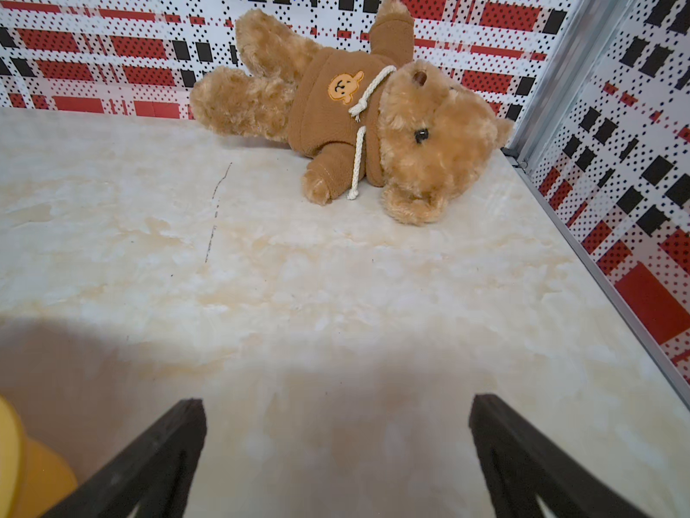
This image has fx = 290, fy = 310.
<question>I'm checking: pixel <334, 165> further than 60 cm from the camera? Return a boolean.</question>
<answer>false</answer>
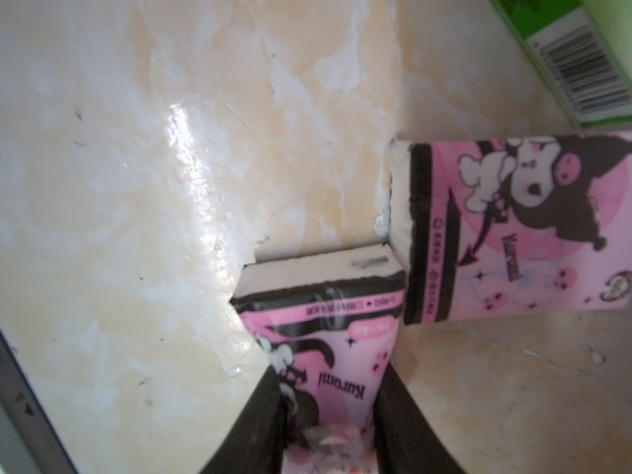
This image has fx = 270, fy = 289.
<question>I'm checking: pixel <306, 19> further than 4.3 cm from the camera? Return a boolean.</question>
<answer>true</answer>
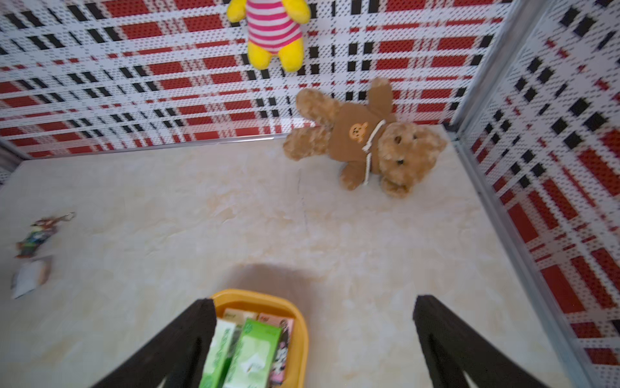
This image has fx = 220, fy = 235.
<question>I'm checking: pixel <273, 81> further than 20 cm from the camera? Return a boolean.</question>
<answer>true</answer>
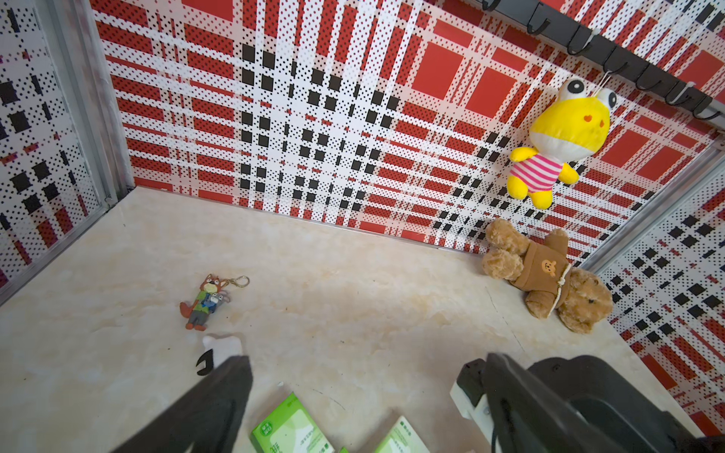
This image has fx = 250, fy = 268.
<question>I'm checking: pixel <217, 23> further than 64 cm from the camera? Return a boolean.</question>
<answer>false</answer>
